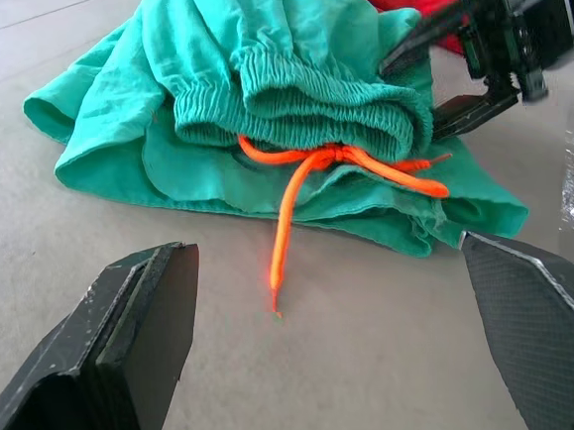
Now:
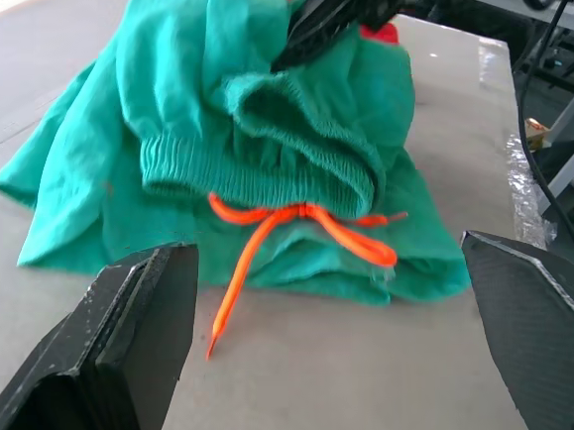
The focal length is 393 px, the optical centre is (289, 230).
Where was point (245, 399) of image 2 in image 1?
[304, 259]
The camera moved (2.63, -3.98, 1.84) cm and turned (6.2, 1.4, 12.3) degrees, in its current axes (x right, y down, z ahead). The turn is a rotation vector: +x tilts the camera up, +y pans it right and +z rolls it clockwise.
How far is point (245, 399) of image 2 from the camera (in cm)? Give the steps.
Same point in image 1: (304, 259)
Lens distortion: small
With the camera's turn undone = (304, 259) rotated by (-6.2, -1.4, -12.3) degrees = (305, 299)
Parallax in y = 299 - 399 = -100 px
Pixels from centre = 299 - 230 = 69 px
Depth = (focal length × move down - pixels from centre × move ahead) / parallax = (393 × (-3.98) - 69 × 1.84) / (-100) = (-1564.14 - 126.96) / (-100) = -1691.1 / (-100) = 16.9 cm
